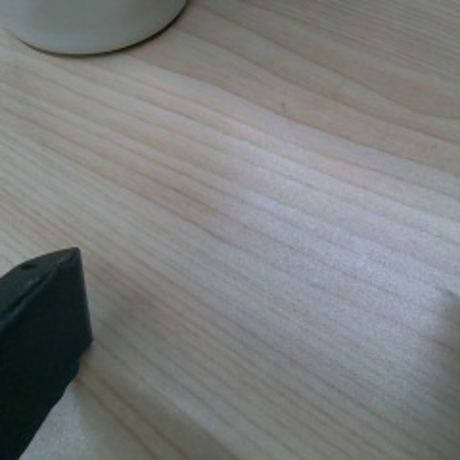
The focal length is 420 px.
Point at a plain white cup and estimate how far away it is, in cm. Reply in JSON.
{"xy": [62, 25], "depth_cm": 12.5}
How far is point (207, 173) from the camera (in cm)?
11.6
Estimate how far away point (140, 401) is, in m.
0.09
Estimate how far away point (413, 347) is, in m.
0.10
